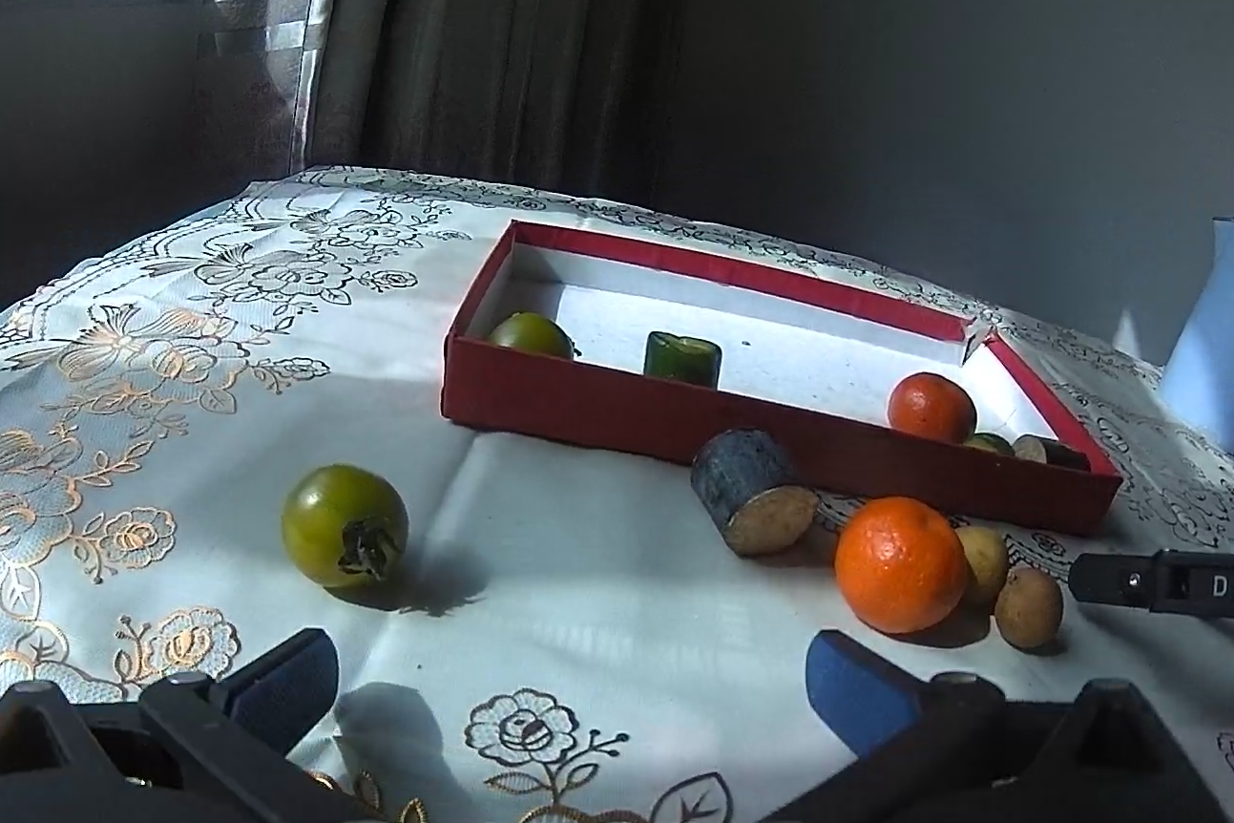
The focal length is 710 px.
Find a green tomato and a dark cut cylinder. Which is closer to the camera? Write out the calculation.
Green tomato: at (531, 331), depth ≈ 26.9 cm
Dark cut cylinder: at (752, 492), depth ≈ 21.2 cm
Depths: 21.2 < 26.9
Closer to the camera: dark cut cylinder
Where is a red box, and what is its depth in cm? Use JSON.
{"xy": [641, 417], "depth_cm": 25.6}
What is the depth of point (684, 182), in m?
1.320
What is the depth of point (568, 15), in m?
0.881
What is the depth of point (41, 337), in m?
0.272
